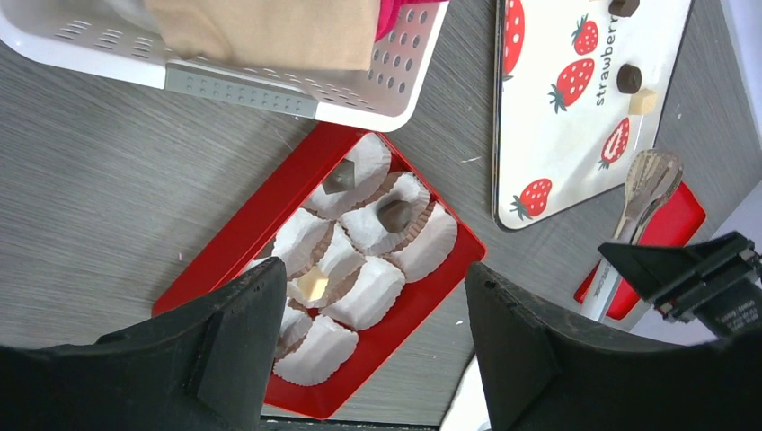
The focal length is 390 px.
If the gripper is at the image centre, which way, right or left, must it move in the image to reach the red plastic box at <252, 226>? left
If this photo were rotated 360 degrees, which side would the white strawberry-printed tray at <575, 126> be on, right or left? right
